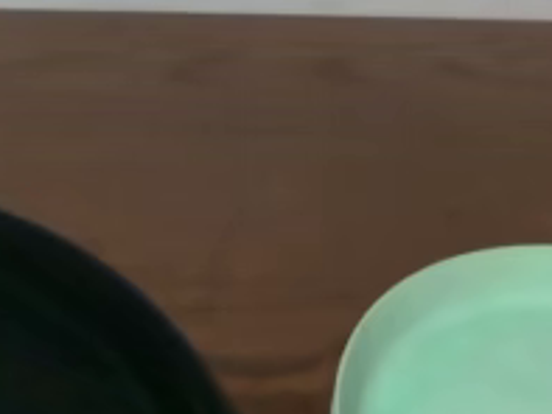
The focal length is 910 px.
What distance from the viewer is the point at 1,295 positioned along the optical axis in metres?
0.35

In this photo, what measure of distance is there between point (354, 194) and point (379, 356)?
0.13 metres

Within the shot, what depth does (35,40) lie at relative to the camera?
55.0 centimetres

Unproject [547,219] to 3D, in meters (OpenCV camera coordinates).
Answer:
(0.123, 0.005, 0.435)

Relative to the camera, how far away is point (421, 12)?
0.61m

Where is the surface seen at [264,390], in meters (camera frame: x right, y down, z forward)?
(-0.005, 0.065, 0.330)

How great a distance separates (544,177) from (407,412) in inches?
7.59

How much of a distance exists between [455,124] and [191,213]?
167mm

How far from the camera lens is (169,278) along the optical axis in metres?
0.38

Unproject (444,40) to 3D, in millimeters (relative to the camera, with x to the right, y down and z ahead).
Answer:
(106, -108, 591)

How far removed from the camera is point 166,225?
40.5 cm

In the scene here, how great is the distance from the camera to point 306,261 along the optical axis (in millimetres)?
393

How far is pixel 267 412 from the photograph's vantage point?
12.67 inches

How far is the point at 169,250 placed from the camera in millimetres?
392

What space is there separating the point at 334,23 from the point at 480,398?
1.088 ft

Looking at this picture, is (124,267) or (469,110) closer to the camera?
(124,267)

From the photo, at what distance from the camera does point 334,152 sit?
18.48 inches

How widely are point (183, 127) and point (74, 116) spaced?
6.0 centimetres

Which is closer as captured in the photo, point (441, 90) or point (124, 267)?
point (124, 267)

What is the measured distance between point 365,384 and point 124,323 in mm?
87
